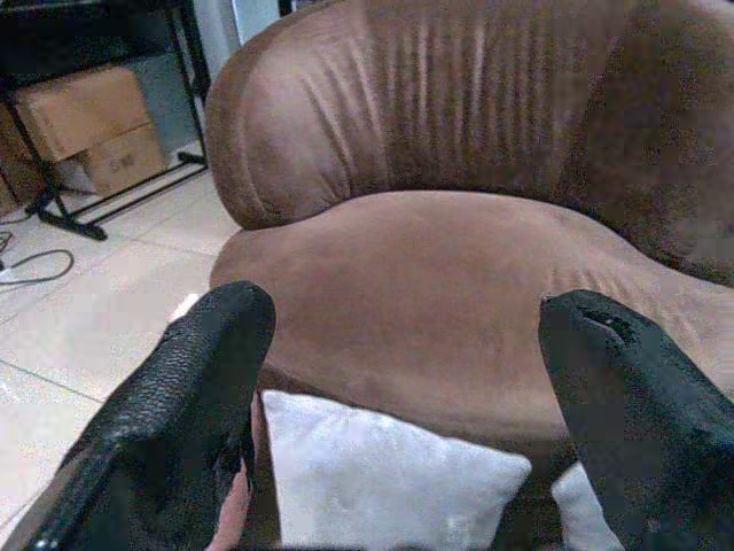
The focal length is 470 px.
Relative to the camera, the surface at (690, 318) sits at a depth of 22 inches.
Looking through the camera, the surface at (279, 491) is about 18 inches away.
Subtracting the depth of the surface at (588, 78) from that of the surface at (322, 206) gives 5 inches.
From the lens, the surface at (604, 402) is about 3 inches away.
The distance of the surface at (588, 78) from the surface at (294, 217) is about 21 inches.
The distance of the surface at (322, 206) from the surface at (604, 402) is about 32 inches.
The estimated distance from the surface at (279, 491) to the surface at (423, 247) is 15 inches.
From the camera's viewpoint, the closer of the surface at (294, 217) and the surface at (423, 247) is the surface at (423, 247).
